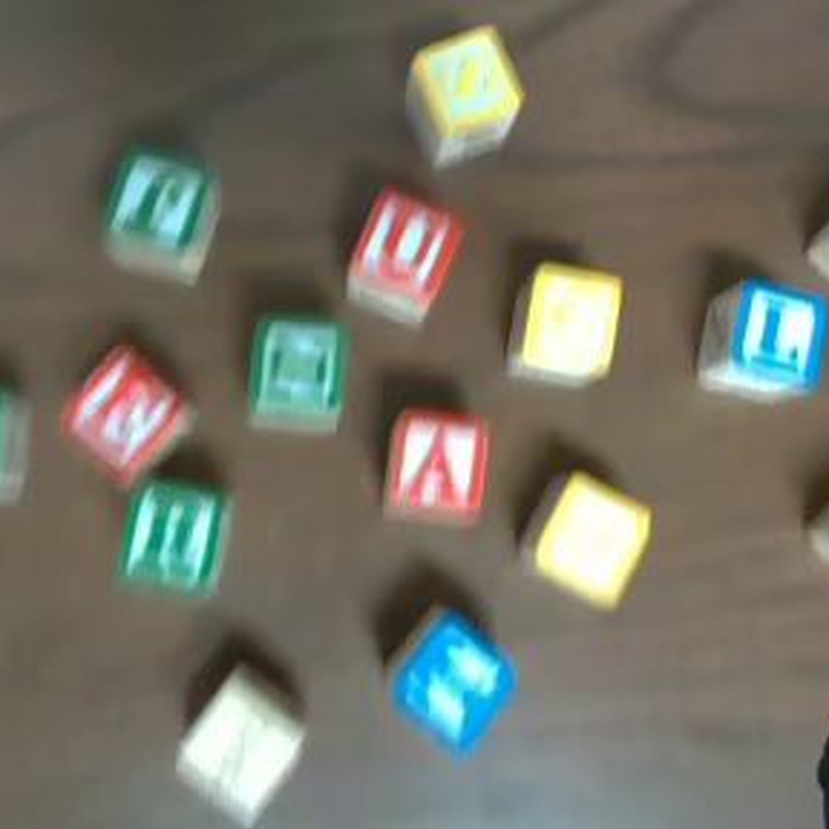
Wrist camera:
Determine the physical width of the yellow cube at (585, 536). Measure in centimetres. Answer: 3.5 centimetres
How wide is the red block at (438, 441), for grasping purposes? Measure in centimetres. Answer: 3.0 centimetres
